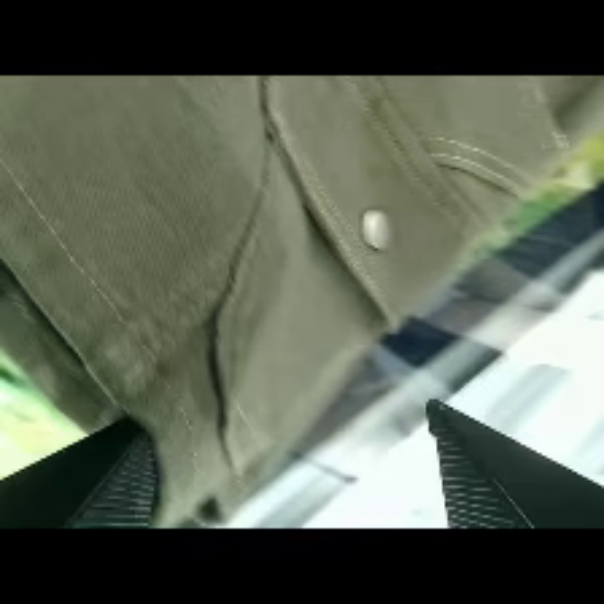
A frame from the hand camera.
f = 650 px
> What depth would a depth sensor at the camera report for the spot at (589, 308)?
approximately 44.7 centimetres
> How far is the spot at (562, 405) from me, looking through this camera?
approximately 44.0 centimetres
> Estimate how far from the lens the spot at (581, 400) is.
approximately 45.6 centimetres
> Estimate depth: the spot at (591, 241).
approximately 43.4 centimetres
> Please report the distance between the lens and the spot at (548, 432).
approximately 43.3 centimetres
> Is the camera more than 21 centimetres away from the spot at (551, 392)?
yes
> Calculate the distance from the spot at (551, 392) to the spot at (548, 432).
approximately 2.8 centimetres
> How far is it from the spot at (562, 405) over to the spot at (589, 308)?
approximately 7.0 centimetres
